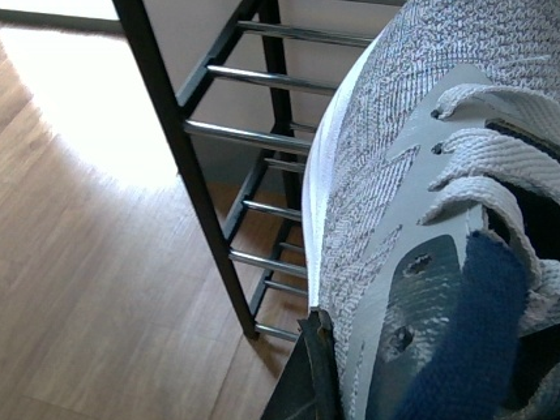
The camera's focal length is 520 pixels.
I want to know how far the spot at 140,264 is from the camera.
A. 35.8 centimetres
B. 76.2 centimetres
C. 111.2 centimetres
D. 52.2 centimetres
B. 76.2 centimetres
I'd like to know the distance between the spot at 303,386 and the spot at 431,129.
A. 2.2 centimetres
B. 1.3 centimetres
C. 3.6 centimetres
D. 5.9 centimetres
D. 5.9 centimetres
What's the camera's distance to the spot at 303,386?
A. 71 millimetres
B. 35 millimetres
A. 71 millimetres
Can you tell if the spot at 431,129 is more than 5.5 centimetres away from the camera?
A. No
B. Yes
B. Yes
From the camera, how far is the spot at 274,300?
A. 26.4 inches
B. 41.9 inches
A. 26.4 inches
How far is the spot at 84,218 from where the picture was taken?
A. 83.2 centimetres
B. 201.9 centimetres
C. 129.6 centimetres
A. 83.2 centimetres
